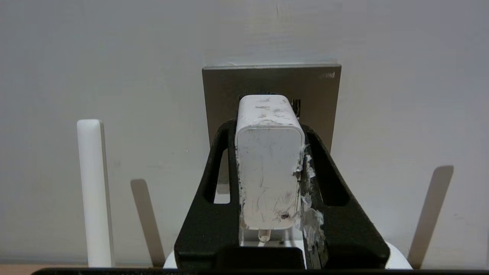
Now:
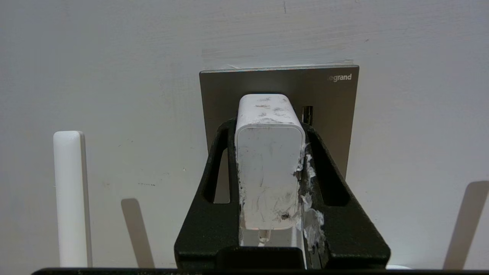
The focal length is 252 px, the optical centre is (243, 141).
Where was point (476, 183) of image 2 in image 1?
[442, 168]
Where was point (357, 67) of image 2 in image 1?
[339, 66]
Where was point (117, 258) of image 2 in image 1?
[127, 233]
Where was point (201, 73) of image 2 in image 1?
[203, 70]
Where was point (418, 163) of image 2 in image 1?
[393, 150]
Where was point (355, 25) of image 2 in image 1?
[339, 29]
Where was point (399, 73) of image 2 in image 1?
[377, 71]
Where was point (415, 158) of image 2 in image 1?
[391, 146]
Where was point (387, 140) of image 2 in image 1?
[367, 130]
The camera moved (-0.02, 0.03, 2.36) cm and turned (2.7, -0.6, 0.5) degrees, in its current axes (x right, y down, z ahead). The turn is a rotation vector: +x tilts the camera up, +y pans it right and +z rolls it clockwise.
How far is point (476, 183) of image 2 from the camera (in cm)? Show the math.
In image 1: (442, 168)
Lens distortion: small
Corrected for the turn = (442, 168) rotated by (-2.7, 0.6, -0.5) degrees = (448, 179)
Parallax in x = 448 - 476 = -28 px
Pixels from centre = 448 - 243 = 205 px
Depth = (focal length * move right - pixels from centre * move ahead) / parallax = (252 * (-0.02) - 205 * 2.36) / (-28) = (-5.04 - 483.8) / (-28) = -488.84 / (-28) = 17.5 cm
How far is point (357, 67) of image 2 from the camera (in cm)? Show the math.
In image 1: (339, 66)
Lens distortion: small
Corrected for the turn = (339, 66) rotated by (-2.7, 0.6, -0.5) degrees = (340, 78)
Parallax in x = 340 - 357 = -17 px
Pixels from centre = 340 - 243 = 97 px
Depth = (focal length * move right - pixels from centre * move ahead) / parallax = (252 * (-0.02) - 97 * 2.36) / (-17) = (-5.04 - 228.92) / (-17) = -233.96 / (-17) = 13.8 cm
